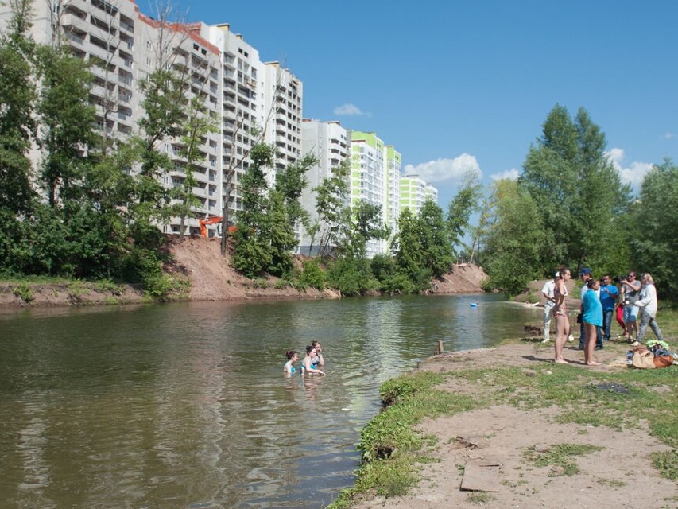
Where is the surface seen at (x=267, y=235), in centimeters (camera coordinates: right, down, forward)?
(-838, -230, 6984)

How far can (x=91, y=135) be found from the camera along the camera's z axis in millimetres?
50710

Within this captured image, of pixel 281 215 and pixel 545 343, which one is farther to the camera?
pixel 281 215

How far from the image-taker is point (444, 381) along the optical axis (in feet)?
41.2

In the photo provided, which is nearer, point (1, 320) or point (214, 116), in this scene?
point (1, 320)

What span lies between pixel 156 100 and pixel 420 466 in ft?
187

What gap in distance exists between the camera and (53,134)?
161 ft

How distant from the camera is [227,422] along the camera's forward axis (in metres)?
11.4

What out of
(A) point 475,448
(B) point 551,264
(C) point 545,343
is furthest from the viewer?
(B) point 551,264

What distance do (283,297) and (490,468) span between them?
60177mm

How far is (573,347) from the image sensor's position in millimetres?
17766

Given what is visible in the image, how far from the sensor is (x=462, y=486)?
6.52 meters

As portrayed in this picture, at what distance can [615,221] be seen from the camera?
49.4 m

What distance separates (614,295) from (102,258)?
45687mm

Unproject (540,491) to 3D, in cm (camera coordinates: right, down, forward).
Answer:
(220, 258, 629)

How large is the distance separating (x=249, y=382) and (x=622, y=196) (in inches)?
2481

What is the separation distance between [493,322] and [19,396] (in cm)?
2531

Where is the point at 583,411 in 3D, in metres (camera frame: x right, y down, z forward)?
(3.98, 2.56, 9.35)

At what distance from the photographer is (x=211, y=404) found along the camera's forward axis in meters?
12.9

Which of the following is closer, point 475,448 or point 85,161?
point 475,448

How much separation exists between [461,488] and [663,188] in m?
37.3

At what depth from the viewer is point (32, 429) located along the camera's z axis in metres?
11.1

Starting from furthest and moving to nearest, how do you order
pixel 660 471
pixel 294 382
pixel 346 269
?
1. pixel 346 269
2. pixel 294 382
3. pixel 660 471
